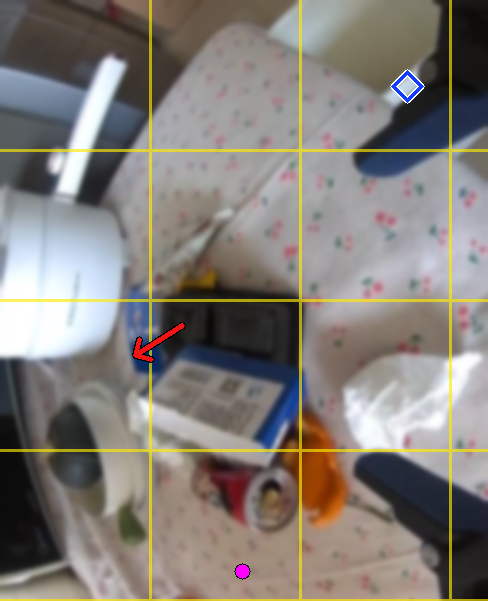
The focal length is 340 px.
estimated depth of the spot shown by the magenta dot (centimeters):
27
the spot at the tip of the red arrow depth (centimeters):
35
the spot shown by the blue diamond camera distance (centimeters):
24
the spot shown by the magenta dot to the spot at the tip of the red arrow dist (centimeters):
26
